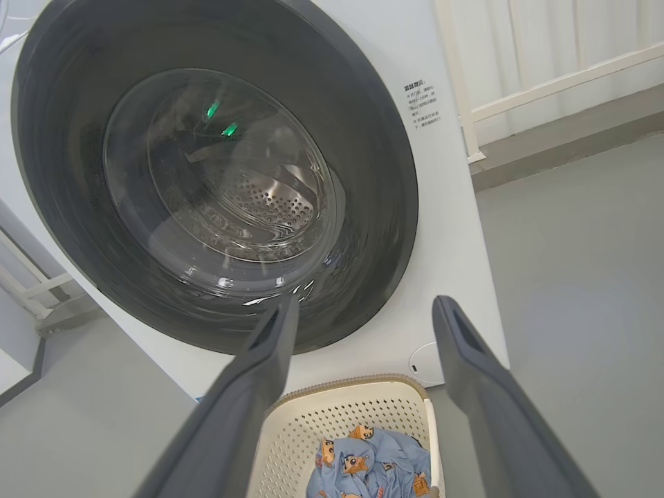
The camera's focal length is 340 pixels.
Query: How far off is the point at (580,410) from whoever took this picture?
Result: 46.4 cm
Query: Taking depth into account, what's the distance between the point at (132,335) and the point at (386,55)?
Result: 56.5 cm
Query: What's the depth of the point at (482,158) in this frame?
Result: 109.0 cm
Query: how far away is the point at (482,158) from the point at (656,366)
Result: 78.8 cm
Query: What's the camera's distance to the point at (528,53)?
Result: 98.8 cm
